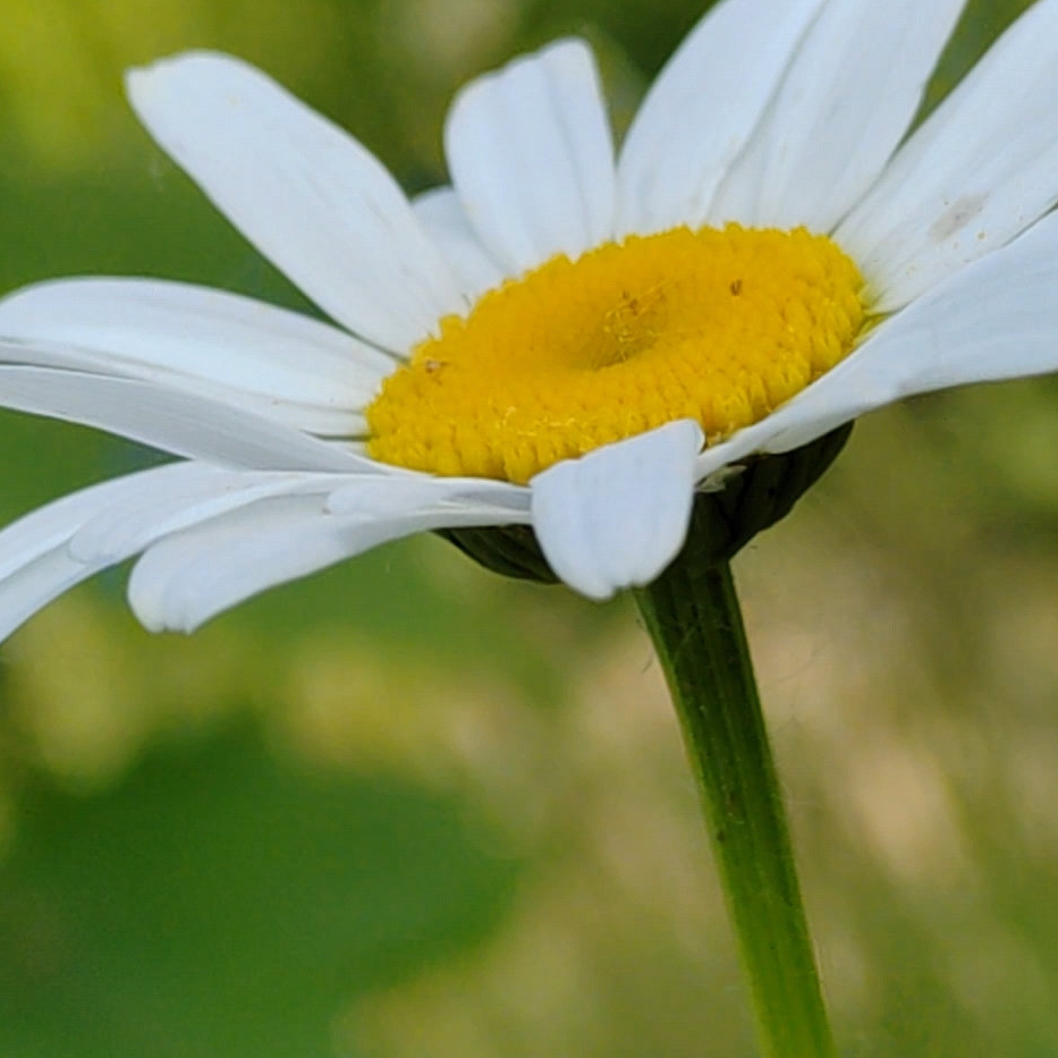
From where this photo was taken, how far away is the daisy flower in millimeters?
Answer:
87 mm
The flower disc florets: how long in millimeters?
Answer:
15 mm
